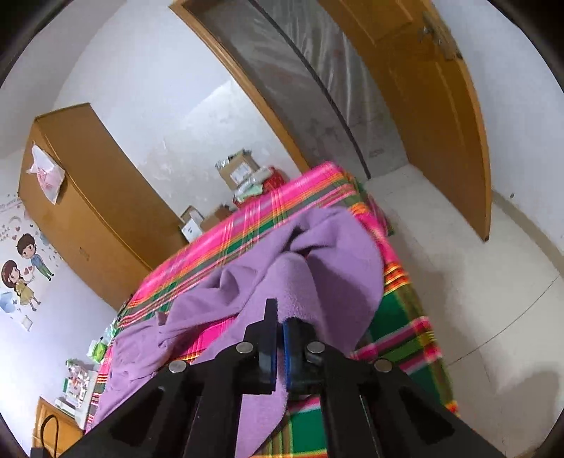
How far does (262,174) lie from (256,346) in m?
1.148

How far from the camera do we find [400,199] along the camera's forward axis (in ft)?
4.216

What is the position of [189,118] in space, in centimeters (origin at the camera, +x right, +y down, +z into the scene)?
(-57.7, -82.5, 112.0)

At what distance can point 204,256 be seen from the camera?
494mm

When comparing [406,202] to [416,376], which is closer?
[416,376]

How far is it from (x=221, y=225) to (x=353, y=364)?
0.547 metres

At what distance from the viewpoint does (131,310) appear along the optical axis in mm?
555

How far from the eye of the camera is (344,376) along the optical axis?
0.063m

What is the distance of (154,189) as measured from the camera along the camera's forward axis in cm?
141.1

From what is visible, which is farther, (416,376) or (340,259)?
(340,259)

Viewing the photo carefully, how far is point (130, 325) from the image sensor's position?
1.586 ft

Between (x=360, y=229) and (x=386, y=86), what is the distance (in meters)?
1.455

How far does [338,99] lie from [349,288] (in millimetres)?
1582

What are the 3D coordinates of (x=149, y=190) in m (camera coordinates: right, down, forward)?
(-0.967, -0.428, 1.357)

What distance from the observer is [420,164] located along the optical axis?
124.2 cm

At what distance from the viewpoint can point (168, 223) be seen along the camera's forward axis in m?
1.420

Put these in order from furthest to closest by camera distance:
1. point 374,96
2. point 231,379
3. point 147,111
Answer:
point 374,96 > point 147,111 > point 231,379

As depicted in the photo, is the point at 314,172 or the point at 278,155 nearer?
the point at 314,172

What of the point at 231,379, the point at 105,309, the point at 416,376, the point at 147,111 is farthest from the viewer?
the point at 105,309

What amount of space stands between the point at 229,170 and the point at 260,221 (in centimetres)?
91.2

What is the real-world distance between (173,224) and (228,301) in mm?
1431

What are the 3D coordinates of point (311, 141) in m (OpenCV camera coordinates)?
(0.235, -0.788, 1.464)

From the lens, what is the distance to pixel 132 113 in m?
1.041
